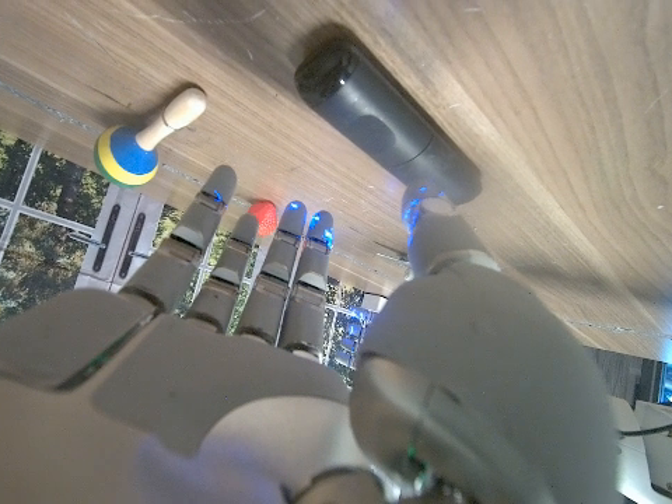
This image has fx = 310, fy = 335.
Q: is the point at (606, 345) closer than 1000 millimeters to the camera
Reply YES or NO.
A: YES
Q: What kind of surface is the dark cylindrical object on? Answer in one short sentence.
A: It is on a light brown surface with a wood grain.
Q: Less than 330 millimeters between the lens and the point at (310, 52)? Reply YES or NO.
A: YES
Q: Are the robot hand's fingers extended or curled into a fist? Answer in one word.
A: Extended
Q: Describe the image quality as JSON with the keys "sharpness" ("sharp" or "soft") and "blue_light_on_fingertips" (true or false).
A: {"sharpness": "soft", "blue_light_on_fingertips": true}
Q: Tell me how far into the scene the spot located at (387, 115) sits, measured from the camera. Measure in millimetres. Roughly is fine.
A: roughly 165 millimeters
